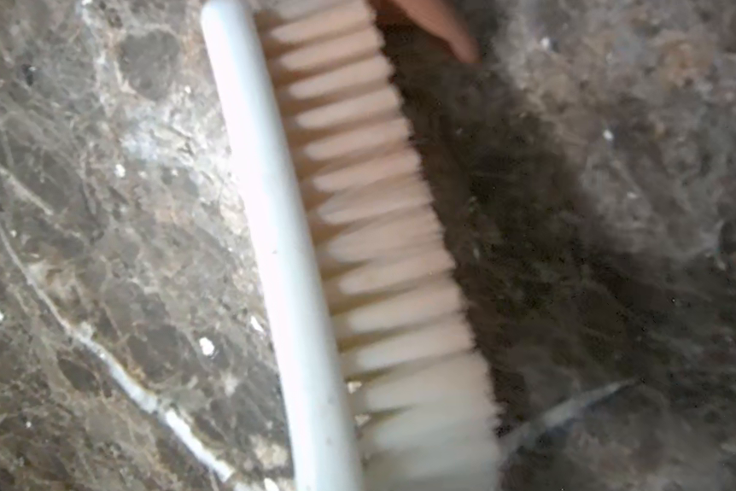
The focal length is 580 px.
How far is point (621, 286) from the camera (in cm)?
11.5
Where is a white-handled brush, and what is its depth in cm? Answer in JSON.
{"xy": [386, 378], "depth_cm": 8.5}
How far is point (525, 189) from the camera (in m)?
0.117
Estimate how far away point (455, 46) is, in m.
0.113
